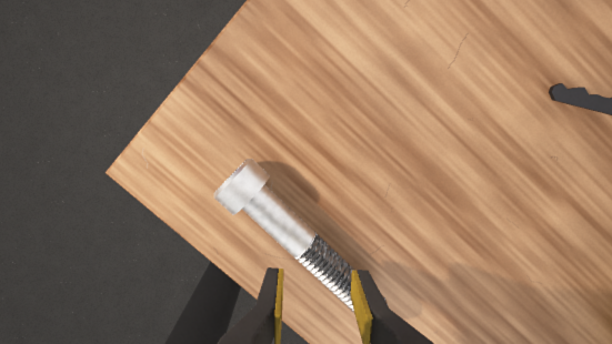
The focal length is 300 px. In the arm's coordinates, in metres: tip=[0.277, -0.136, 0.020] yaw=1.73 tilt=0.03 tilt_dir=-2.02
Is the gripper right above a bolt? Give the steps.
Bolt: pixel (286, 228)
Going straight down, the gripper lands at: (314, 247)
Gap right in the picture ≈ -0.013 m
Gap up in the picture ≈ 0.011 m
Picture right, in the arm's axes = (cos(yaw), sin(yaw)) = (cos(1.73), sin(1.73)) = (-0.159, 0.987)
Picture up, in the arm's axes = (-sin(yaw), cos(yaw)) = (-0.987, -0.159)
Move = gap right × picture right + gap up × picture up = -0.013 × (-0.159, 0.987) + 0.011 × (-0.987, -0.159) = (-0.009, -0.015) m
New position = tip + move = (0.277, -0.136) + (-0.009, -0.015) = (0.268, -0.151) m
Distance to move = √((-0.009)² + (-0.015)²) = 0.017 m
Lined up (within 0.02 m)? 0.017 < 0.02, so yes
